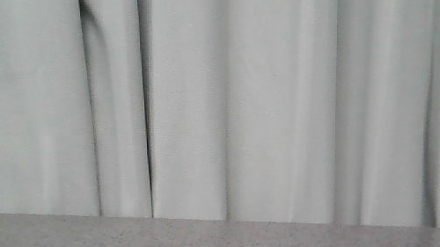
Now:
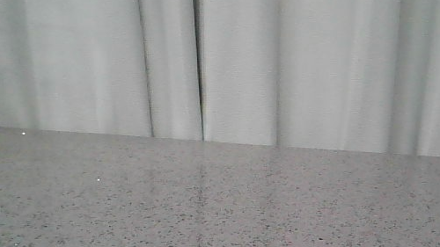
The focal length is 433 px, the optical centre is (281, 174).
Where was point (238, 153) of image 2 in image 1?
[188, 230]
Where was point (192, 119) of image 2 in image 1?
[141, 197]
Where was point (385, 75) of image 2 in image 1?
[326, 151]
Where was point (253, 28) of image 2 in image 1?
[201, 111]
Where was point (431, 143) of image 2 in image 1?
[373, 213]
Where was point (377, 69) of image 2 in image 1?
[318, 147]
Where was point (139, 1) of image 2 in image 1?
[89, 87]
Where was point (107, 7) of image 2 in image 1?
[57, 93]
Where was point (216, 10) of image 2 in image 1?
[164, 95]
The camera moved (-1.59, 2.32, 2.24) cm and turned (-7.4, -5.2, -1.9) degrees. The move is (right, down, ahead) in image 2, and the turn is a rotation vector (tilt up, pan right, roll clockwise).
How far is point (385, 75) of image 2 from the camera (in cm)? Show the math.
Match in image 1: (326, 151)
Lens distortion: small
With the camera's turn undone = (326, 151) rotated by (7.4, 5.2, 1.9) degrees = (369, 96)
Parallax in y = 96 − 75 = 21 px
Pixels from centre = 96 − 174 = -78 px
Depth = (focal length × move down − pixels from centre × move ahead) / parallax = (433 × 2.32 − (-78) × 2.24) / 21 = (1004.56 − (-174.72)) / 21 = 1179.28 / 21 = 56.2 cm
